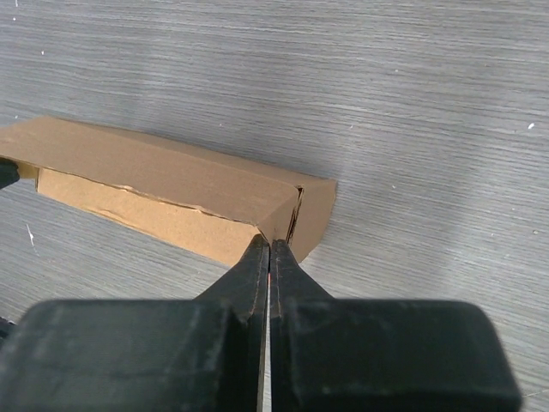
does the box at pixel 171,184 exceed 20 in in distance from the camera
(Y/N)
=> N
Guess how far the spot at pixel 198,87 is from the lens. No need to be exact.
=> ~28 cm
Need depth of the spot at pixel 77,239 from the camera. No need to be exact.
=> ~33 cm
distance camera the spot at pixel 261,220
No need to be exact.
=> ~13 cm
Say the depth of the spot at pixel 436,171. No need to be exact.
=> ~23 cm
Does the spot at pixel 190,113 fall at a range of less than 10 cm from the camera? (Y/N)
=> N
